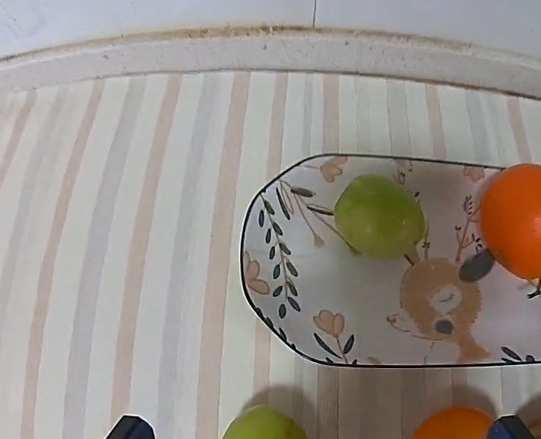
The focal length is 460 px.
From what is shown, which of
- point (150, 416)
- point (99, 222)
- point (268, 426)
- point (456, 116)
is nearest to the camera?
point (268, 426)

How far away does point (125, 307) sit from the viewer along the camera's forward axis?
12.88 inches

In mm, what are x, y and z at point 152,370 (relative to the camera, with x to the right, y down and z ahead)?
(-86, 104, 306)

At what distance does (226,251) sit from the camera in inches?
13.52

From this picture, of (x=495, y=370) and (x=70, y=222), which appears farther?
(x=70, y=222)

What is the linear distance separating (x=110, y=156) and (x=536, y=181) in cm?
34.1

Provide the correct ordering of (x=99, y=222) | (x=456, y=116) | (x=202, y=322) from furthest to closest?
(x=456, y=116)
(x=99, y=222)
(x=202, y=322)

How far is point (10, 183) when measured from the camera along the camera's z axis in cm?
38.4

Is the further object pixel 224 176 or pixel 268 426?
pixel 224 176

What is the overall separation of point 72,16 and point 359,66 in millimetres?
273

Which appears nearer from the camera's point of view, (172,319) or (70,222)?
(172,319)

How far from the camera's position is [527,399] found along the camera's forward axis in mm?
282

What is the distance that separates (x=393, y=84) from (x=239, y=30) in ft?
0.495

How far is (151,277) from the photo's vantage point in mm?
337

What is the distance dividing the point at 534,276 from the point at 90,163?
1.216 ft

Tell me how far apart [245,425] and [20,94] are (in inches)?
16.15

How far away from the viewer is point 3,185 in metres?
0.384

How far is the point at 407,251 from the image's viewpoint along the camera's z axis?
30.1cm

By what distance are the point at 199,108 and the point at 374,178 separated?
0.607ft

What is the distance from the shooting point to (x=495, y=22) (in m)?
0.351

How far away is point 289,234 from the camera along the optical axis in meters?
0.336

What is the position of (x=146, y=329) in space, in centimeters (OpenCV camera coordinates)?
(-9.2, 7.8, 31.9)

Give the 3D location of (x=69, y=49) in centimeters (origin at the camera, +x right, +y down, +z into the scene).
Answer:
(-19.9, -17.2, 40.1)
